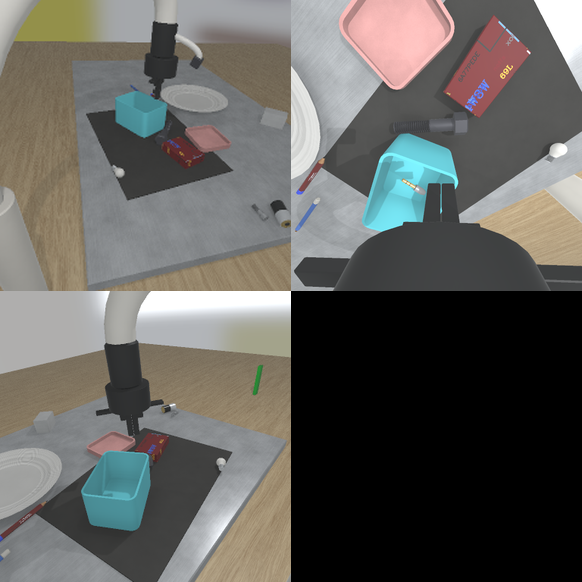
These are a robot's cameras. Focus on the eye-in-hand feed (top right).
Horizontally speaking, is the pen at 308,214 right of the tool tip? No.
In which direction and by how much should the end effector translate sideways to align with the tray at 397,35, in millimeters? 59 to the left
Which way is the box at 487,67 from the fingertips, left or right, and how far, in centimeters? 5.7 to the right
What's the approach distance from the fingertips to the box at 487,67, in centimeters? 9.8
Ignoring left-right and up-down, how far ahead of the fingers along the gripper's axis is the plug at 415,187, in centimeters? 10.7
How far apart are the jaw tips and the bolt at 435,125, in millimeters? 101
